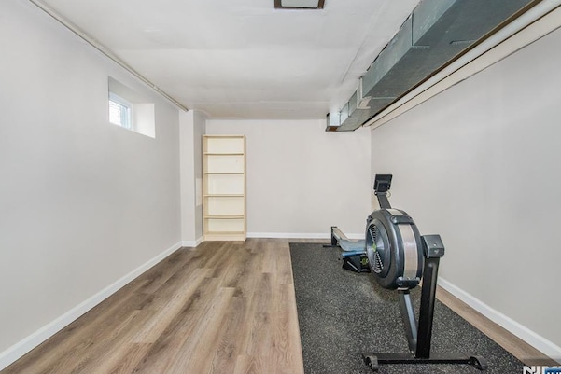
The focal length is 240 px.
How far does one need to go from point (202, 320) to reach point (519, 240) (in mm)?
2486

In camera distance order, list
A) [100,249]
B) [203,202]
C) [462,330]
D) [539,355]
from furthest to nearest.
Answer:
[203,202] → [100,249] → [462,330] → [539,355]

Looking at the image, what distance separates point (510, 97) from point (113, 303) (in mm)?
3751

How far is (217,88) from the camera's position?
9.85 feet

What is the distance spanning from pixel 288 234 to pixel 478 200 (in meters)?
3.17

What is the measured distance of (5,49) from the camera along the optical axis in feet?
4.84

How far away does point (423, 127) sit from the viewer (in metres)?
2.95

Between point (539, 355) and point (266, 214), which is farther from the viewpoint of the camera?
point (266, 214)

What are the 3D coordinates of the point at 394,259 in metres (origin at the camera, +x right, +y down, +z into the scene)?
(0.69, 0.44, 1.47)

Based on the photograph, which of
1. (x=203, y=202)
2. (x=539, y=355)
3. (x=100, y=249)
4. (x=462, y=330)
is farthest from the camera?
(x=203, y=202)

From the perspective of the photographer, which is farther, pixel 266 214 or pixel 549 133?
pixel 266 214

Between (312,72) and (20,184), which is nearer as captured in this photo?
(20,184)

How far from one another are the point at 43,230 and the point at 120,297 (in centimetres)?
101

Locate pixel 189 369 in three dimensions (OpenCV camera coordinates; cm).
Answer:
(-55, 111, 147)

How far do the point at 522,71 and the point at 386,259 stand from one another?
1.70m

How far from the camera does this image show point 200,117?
4.34m

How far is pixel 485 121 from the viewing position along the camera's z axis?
2.04 metres

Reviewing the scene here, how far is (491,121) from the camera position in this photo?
78.3 inches

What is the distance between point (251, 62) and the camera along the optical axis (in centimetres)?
231

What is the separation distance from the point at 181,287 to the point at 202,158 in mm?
2526

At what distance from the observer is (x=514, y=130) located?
1.79 m

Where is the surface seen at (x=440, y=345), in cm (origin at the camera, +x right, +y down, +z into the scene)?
(112, 111, 170)

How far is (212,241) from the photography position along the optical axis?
14.6ft
